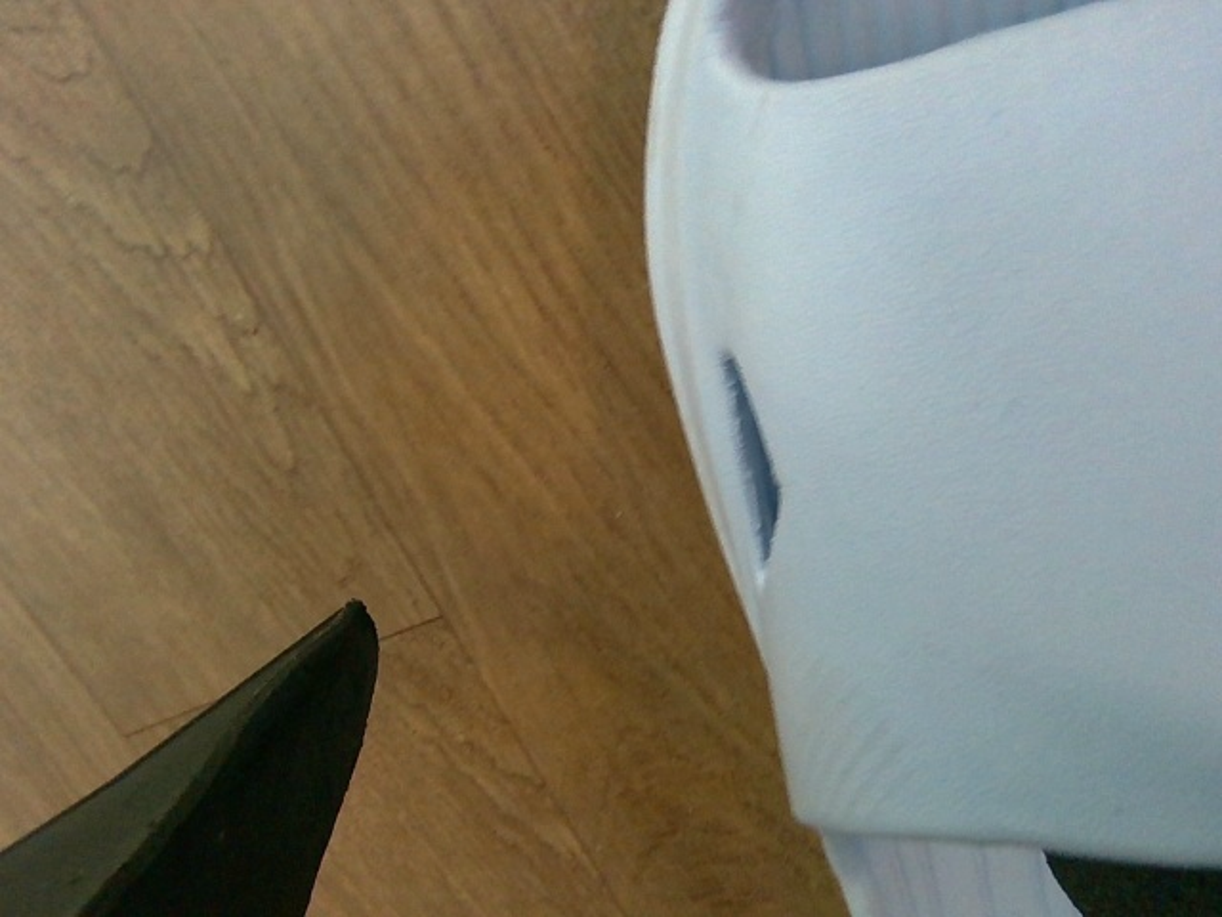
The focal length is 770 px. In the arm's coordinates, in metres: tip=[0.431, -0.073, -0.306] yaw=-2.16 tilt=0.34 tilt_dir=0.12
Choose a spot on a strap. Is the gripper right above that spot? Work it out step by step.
Strap: pixel (955, 440)
Where the gripper would land: (704, 534)
Offset right in the image ≈ 0.027 m
Offset up in the image ≈ 0.032 m
Image right, in the arm's axes = (cos(yaw), sin(yaw)) = (cos(-2.16), sin(-2.16)) = (-0.556, -0.831)
Image up, in the arm's axes = (-sin(yaw), cos(yaw)) = (0.831, -0.556)
Move = offset right * image right + offset up * image up = 0.027 * (-0.556, -0.831) + 0.032 * (0.831, -0.556) = (0.012, -0.040) m
New position = tip + move = (0.431, -0.073) + (0.012, -0.040) = (0.443, -0.113) m
Distance to move = sqrt(0.012^2 + (-0.040)^2) = 0.042 m
Lined up (within 0.02 m)? 0.042 >= 0.02, so no
